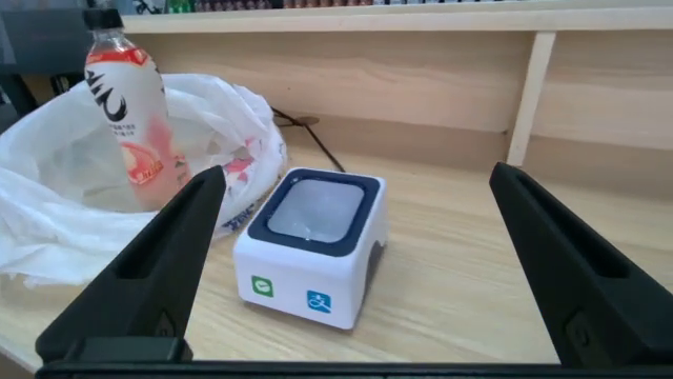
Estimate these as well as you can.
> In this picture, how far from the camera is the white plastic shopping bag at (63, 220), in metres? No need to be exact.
0.33 m
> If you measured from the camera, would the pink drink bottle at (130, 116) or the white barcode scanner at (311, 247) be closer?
the white barcode scanner
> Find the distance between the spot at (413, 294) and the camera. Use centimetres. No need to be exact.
28 cm
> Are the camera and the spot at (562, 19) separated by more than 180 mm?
yep
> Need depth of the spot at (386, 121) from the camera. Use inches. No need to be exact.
23 in
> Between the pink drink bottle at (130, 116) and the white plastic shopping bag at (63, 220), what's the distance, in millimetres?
118 mm
